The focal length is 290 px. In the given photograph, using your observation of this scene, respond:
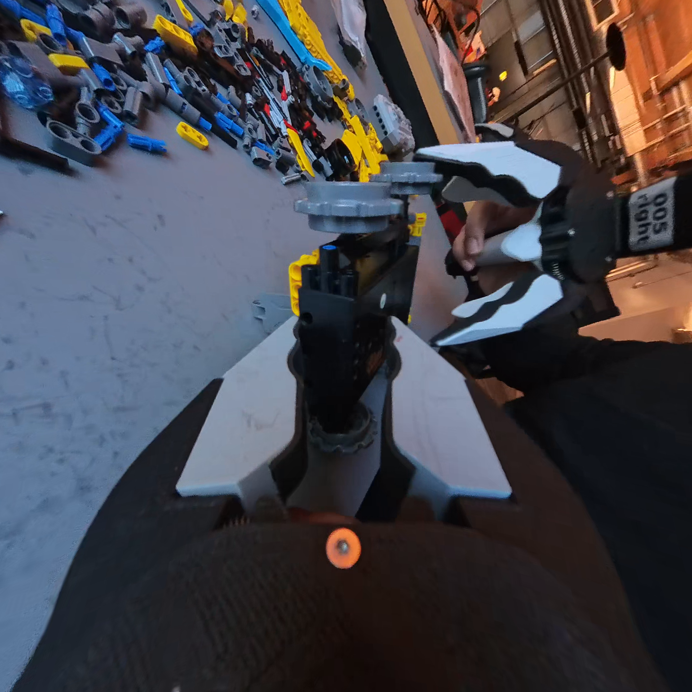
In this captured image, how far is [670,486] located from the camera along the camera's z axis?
0.634 ft

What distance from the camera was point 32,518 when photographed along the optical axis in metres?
0.082

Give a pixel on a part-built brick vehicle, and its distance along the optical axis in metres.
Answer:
[352, 284], 0.106 metres

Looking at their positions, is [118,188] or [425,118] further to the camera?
[425,118]

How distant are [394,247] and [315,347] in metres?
0.065

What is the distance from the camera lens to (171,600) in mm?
44

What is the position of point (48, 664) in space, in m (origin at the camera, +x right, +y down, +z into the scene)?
(-0.042, 0.045, 0.041)

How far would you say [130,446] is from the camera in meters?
0.103

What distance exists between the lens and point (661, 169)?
4761mm

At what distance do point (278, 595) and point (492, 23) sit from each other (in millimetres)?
7867

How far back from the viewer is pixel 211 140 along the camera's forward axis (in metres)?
0.174

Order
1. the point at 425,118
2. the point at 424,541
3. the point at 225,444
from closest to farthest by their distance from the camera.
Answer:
the point at 424,541, the point at 225,444, the point at 425,118

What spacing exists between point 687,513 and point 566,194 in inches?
8.53

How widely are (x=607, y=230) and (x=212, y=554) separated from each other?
11.17 inches

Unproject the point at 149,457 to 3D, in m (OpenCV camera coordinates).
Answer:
(-0.047, 0.026, 0.069)

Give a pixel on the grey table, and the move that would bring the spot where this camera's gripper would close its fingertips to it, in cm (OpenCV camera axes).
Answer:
(112,299), offset (-9.0, -0.3, -4.0)

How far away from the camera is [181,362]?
12.5cm

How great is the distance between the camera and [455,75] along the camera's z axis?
559mm

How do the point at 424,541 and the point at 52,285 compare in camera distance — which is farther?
the point at 52,285
